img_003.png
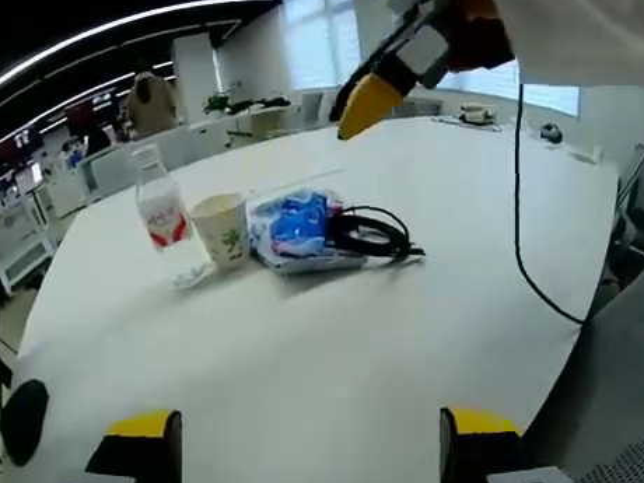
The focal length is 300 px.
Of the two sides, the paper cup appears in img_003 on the left.
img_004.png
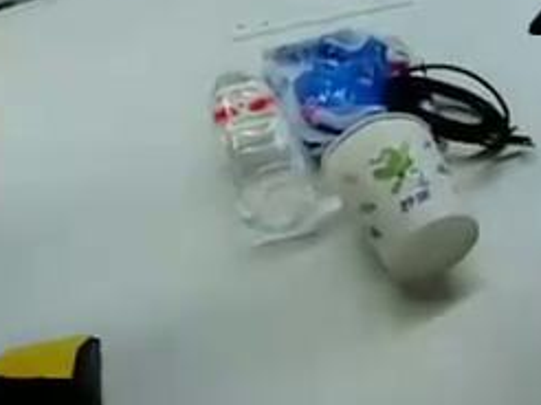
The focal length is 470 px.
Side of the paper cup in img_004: right.
